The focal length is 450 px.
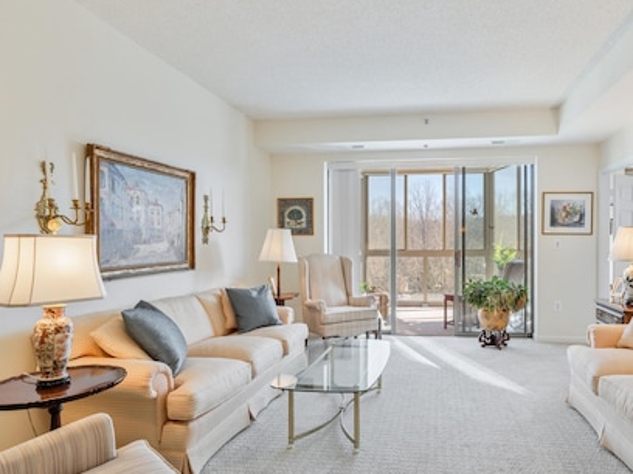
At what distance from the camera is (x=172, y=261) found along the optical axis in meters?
4.04

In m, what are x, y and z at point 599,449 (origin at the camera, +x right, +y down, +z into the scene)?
(1.70, 1.28, 2.50)

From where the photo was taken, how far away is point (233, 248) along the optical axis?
5165 mm

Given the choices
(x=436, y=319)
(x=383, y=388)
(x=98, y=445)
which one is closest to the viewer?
(x=98, y=445)

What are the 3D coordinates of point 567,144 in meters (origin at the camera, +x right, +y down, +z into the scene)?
(3.07, -1.13, 5.12)

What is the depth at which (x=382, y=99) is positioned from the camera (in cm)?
456

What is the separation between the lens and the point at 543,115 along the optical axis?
185 inches

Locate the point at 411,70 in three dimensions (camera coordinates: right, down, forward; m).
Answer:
(0.81, -1.39, 3.68)

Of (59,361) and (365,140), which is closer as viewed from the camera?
(59,361)

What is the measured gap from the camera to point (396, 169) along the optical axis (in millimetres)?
6064

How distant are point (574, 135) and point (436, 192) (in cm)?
217

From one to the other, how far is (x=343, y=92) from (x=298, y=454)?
10.3 ft

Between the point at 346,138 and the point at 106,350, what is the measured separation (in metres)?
3.45

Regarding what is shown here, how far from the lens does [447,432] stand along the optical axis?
2.88 m

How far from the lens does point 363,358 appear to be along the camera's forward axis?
3.47 meters

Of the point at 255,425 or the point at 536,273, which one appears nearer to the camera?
the point at 255,425

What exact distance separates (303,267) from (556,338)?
318 centimetres

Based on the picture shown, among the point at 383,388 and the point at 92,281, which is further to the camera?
the point at 383,388

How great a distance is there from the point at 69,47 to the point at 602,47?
11.7 feet

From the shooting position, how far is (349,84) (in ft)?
13.5

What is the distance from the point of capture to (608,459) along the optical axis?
7.84 feet

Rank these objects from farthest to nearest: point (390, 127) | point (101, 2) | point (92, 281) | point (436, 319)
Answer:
point (436, 319), point (390, 127), point (101, 2), point (92, 281)

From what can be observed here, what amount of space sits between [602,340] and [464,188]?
9.79 feet
